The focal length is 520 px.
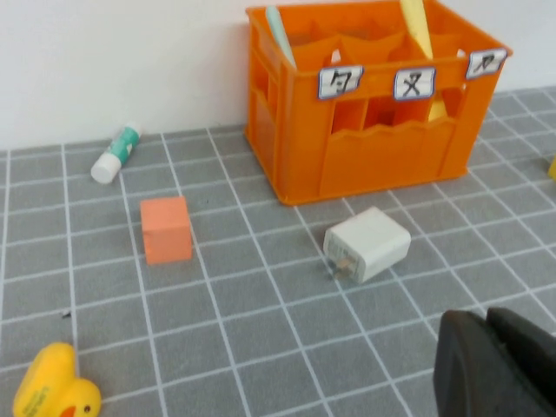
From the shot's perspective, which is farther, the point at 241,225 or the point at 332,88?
the point at 241,225

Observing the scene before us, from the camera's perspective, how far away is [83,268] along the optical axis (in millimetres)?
420

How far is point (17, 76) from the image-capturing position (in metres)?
0.500

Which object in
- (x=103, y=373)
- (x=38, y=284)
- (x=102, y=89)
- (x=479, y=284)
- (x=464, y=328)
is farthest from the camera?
(x=102, y=89)

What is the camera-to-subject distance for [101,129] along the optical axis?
558mm

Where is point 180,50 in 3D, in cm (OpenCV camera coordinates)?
(-9.5, -16.6, 52.9)

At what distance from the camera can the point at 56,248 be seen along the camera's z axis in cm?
43.5

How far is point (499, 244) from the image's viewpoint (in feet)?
1.577

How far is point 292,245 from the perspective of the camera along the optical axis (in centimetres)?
45.7

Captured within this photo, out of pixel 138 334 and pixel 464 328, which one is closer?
pixel 464 328

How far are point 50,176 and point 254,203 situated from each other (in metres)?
0.198

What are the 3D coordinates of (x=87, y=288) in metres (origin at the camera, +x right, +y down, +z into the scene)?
(-0.144, 0.056, 0.404)

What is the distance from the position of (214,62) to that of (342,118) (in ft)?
0.551

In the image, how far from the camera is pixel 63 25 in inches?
19.01

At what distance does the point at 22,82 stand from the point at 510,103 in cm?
58.1

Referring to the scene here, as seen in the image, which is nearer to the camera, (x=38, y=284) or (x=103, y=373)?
(x=103, y=373)

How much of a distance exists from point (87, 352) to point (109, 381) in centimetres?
3.0

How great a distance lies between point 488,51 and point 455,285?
0.199 metres

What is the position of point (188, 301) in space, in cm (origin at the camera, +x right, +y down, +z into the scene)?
(-6.7, 6.5, 40.1)

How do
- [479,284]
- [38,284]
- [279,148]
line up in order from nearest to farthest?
[38,284], [479,284], [279,148]

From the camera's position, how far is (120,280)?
41.3 cm

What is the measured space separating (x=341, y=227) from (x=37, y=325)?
0.241 meters

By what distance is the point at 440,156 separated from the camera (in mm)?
525
